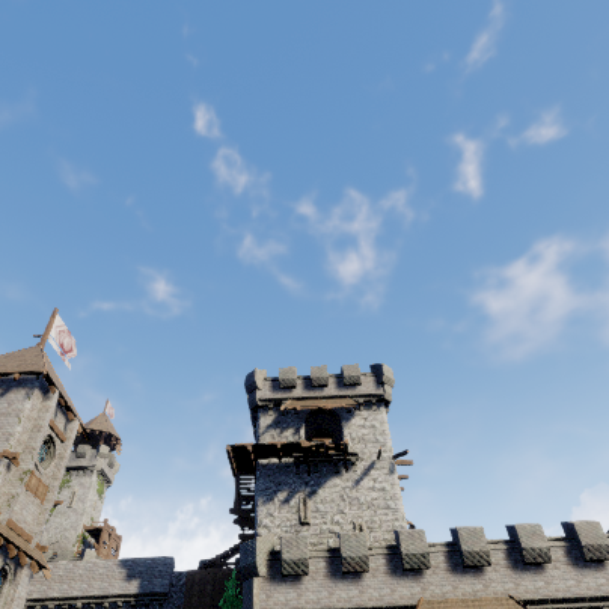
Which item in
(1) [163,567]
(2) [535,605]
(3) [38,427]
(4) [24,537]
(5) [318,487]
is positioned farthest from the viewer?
(1) [163,567]

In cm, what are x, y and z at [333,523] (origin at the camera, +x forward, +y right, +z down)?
(3022, 190, 1455)

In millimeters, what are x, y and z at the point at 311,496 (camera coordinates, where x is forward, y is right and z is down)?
(31575, 450, 13305)

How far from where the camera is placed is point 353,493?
31.7 m

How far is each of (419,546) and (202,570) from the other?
19.9m

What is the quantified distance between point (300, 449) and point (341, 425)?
163 inches

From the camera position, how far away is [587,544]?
2316 cm

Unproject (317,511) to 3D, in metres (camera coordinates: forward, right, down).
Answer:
(30.81, 0.84, 14.01)

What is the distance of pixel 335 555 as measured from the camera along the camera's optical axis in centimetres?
2335

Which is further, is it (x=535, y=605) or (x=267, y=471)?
(x=267, y=471)

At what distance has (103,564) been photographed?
116 feet

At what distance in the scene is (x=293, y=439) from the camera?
114ft

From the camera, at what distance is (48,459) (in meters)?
28.6

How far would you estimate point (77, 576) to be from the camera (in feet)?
114

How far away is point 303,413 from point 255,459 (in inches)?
202

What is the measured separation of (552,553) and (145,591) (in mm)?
27816

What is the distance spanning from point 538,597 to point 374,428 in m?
15.4

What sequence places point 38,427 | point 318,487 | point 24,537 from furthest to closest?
point 318,487 → point 38,427 → point 24,537

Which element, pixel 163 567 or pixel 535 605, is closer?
pixel 535 605

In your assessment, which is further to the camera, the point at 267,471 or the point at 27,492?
the point at 267,471

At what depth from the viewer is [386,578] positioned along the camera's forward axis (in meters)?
22.6

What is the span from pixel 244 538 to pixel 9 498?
17978 mm

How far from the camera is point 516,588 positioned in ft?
72.9
